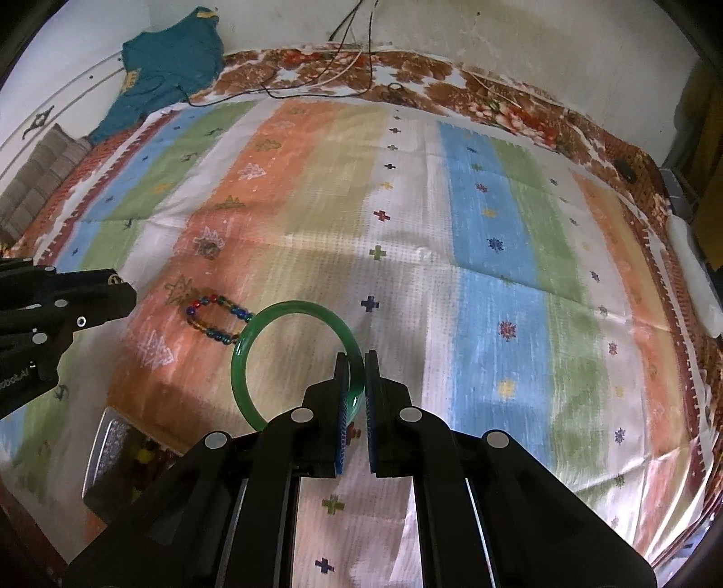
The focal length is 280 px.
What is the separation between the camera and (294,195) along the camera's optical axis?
0.320 metres

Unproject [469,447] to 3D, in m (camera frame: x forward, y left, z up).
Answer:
(0.068, -0.032, -0.044)

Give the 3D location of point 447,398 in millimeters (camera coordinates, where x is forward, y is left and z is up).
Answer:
(212, -72, -85)

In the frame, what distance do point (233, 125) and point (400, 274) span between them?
0.429 m

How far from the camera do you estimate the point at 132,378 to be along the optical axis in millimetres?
184

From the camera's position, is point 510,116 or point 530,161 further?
point 510,116

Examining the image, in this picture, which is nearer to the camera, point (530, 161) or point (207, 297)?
point (207, 297)

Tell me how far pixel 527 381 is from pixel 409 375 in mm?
122

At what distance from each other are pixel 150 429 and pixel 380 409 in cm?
22.5

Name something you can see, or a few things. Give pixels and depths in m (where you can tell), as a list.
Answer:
- green bangle (289, 308)
- striped bedspread (497, 272): 0.282 m

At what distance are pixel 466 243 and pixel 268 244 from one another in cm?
22.0

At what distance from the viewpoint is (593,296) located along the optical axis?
0.285 metres

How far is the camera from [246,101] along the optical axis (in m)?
0.471

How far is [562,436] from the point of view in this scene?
19.6 cm

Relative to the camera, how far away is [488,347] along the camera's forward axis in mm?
239

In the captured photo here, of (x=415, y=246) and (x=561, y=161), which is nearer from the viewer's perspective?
(x=415, y=246)

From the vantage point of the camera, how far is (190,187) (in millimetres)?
319

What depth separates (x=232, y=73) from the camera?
55.3 cm
